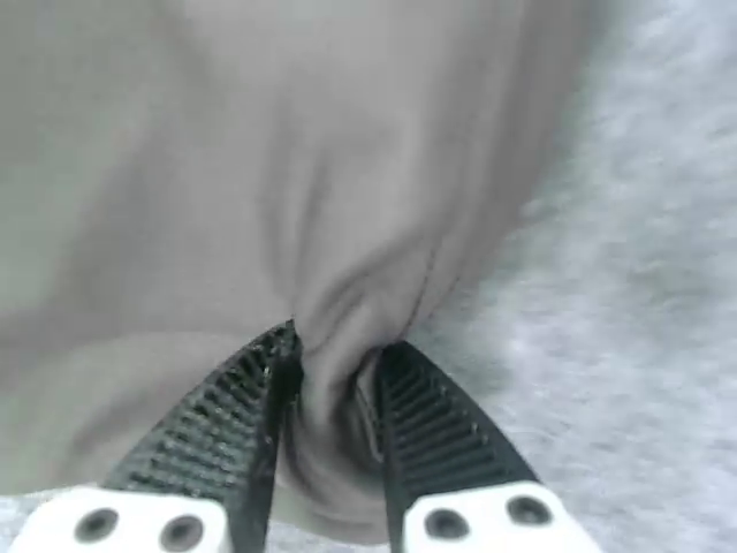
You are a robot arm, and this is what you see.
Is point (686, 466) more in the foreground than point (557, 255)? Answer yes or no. no
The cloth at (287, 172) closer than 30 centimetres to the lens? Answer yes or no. yes
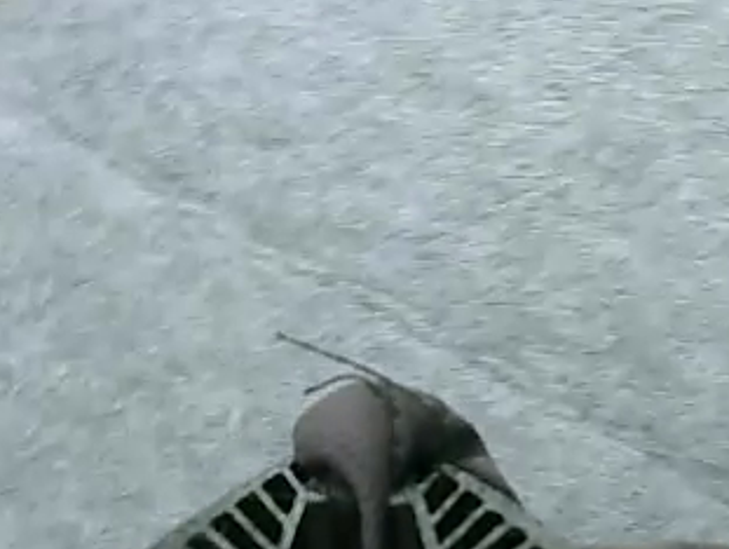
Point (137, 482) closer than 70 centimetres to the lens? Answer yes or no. yes
